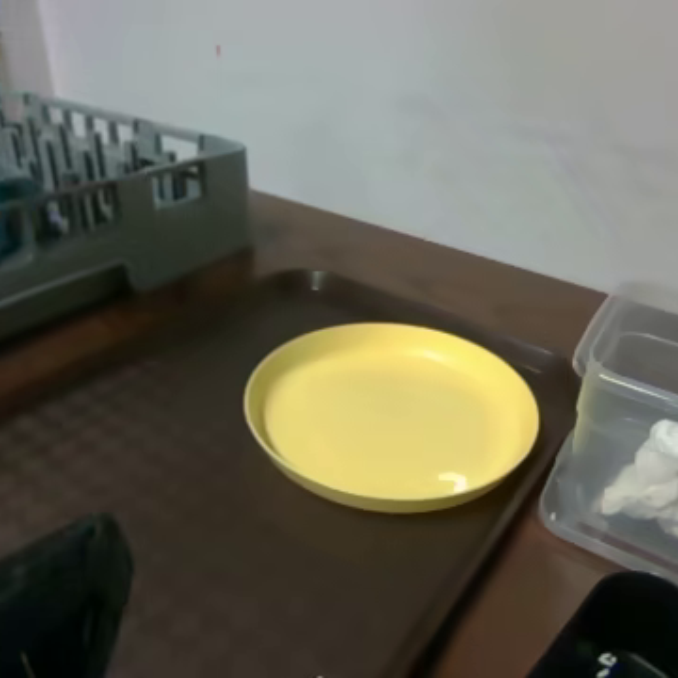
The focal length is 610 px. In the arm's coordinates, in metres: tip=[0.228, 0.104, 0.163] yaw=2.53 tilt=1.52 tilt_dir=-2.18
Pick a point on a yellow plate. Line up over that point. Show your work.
Yellow plate: pixel (392, 415)
Spot straight below the gripper: below the picture
Offset right in the picture ~ -0.009 m
Offset up in the picture ~ 0.261 m
Picture right, in the arm's axes = (cos(yaw), sin(yaw)) = (cos(2.53), sin(2.53)) = (-0.819, 0.574)
Picture up, in the arm's axes = (-sin(yaw), cos(yaw)) = (-0.574, -0.819)
Move = offset right * picture right + offset up * picture up = -0.009 * (-0.819, 0.574) + 0.261 * (-0.574, -0.819) = (-0.142, -0.219) m
Target = tip + move = (0.228, 0.104) + (-0.142, -0.219) = (0.086, -0.115) m
Distance to move = sqrt((-0.142)**2 + (-0.219)**2) = 0.261 m
Lined up before moving (within 0.02 m)? 0.261 >= 0.02, so no
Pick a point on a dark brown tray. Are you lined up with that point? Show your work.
Dark brown tray: pixel (296, 584)
Spot straight below the gripper: below the picture
Offset right in the picture ~ -0.047 m
Offset up in the picture ~ 0.130 m
Picture right, in the arm's axes = (cos(yaw), sin(yaw)) = (cos(2.53), sin(2.53)) = (-0.819, 0.574)
Picture up, in the arm's axes = (-sin(yaw), cos(yaw)) = (-0.574, -0.819)
Move = offset right * picture right + offset up * picture up = -0.047 * (-0.819, 0.574) + 0.130 * (-0.574, -0.819) = (-0.036, -0.133) m
Target = tip + move = (0.228, 0.104) + (-0.036, -0.133) = (0.192, -0.029) m
Distance to move = sqrt((-0.036)**2 + (-0.133)**2) = 0.138 m
Lined up (within 0.02 m)? 0.138 >= 0.02, so no
